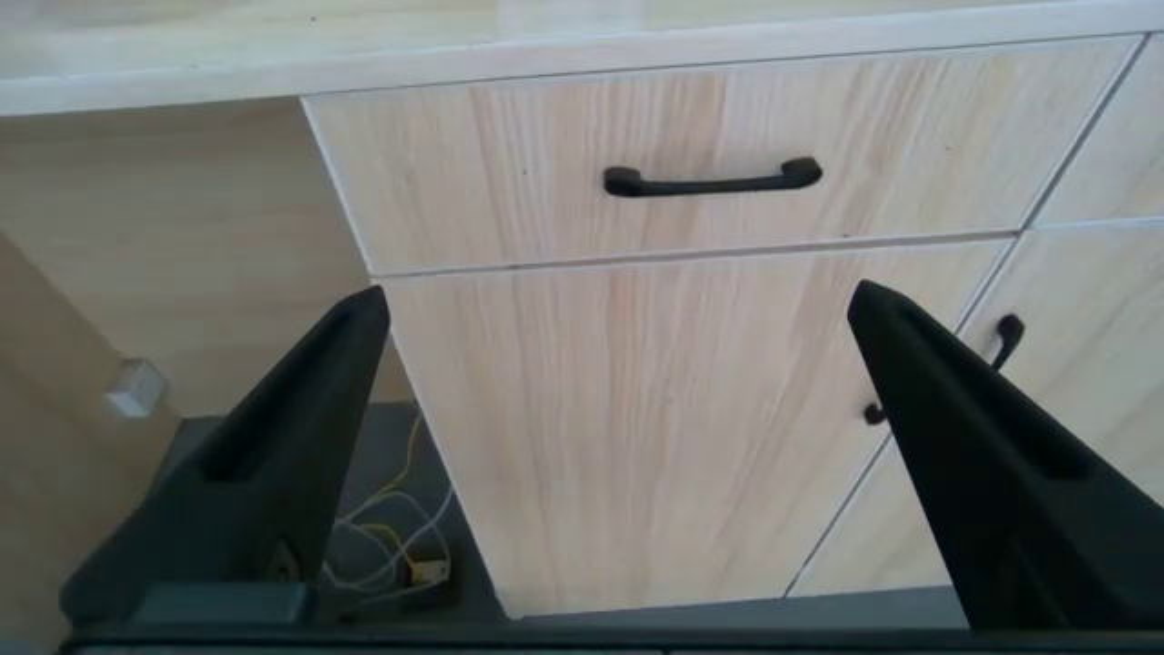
Work out how long the drawer located at (935, 130) is. Roughly is fine. Write numbers in words.
Nineteen inches.
Can you tell how far the black handle located at (624, 182) is from the camera? Roughly is fine. Write numbers in words.
Fourteen inches.
